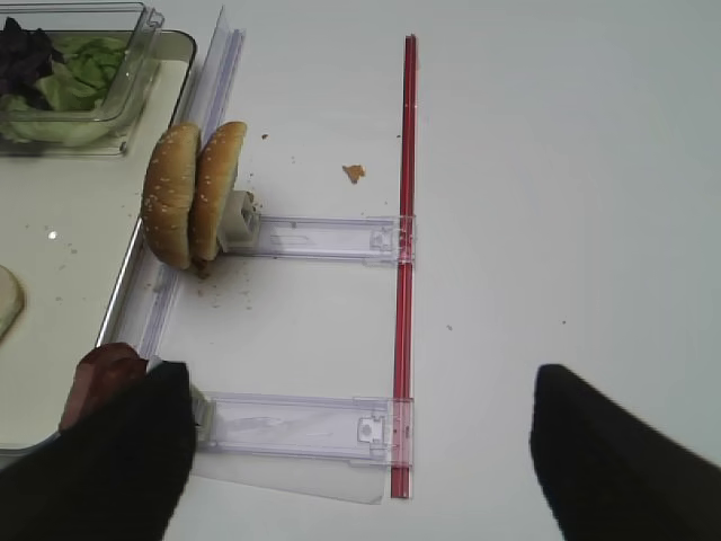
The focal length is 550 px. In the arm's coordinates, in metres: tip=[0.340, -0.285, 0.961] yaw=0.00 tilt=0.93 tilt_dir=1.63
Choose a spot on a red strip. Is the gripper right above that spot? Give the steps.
Red strip: pixel (403, 290)
Going straight down, the gripper lands at: (390, 520)
Gap right in the picture ≈ 0.014 m
Gap up in the picture ≈ 0.141 m
Picture right, in the arm's axes = (cos(yaw), sin(yaw)) = (cos(0.00), sin(0.00)) = (1.000, 0.000)
Picture up, in the arm's axes = (-sin(yaw), cos(yaw)) = (0.000, 1.000)
Move = gap right × picture right + gap up × picture up = 0.014 × (1.000, 0.000) + 0.141 × (0.000, 1.000) = (0.014, 0.141) m
New position = tip + move = (0.340, -0.285) + (0.014, 0.141) = (0.354, -0.144) m
Distance to move = √(0.014² + 0.141²) = 0.142 m
Lined up (within 0.02 m)? 0.142 ≥ 0.02, so no
